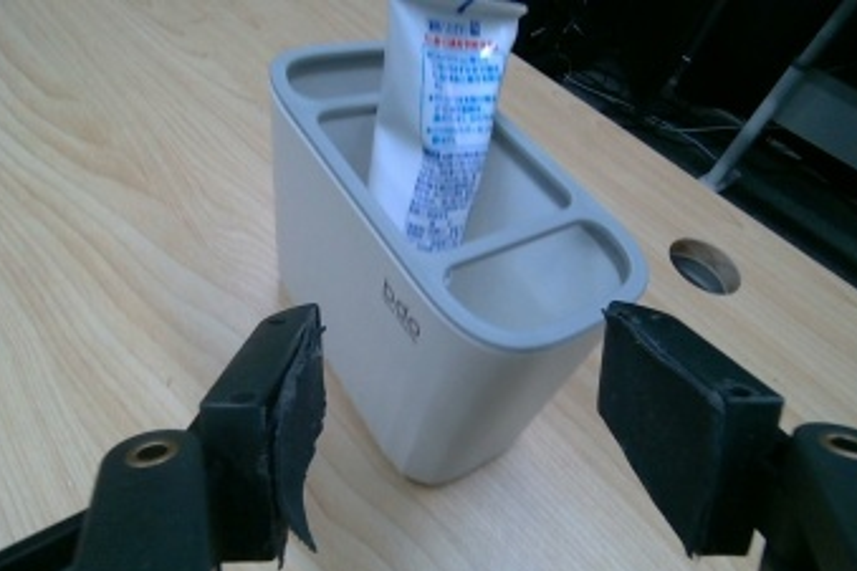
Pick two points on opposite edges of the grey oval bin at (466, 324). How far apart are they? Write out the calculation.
Physical span ≈ 13.8 cm
Opposite edges: (274, 132), (555, 387)
Apparent span = √((555 - 274)² + (387 - 132)²) = 379 px
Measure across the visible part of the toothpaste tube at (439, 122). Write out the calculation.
Physical span ≈ 4.0 cm
Opposite edges: (379, 115), (491, 129)
Apparent span = √((491 - 379)² + (129 - 115)²) = 113 px
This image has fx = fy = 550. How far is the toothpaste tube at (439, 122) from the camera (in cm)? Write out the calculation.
Distance from the camera = focal length · physical span / apparent span = 550 · 4.0 / 113 = 19.5 cm
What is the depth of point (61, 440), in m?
0.215
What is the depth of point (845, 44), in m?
1.393
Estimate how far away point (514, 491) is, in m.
0.238
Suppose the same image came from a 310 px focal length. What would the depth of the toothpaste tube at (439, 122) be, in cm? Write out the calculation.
Distance from the camera = focal length · physical span / apparent span = 310 · 4.0 / 113 = 11.0 cm
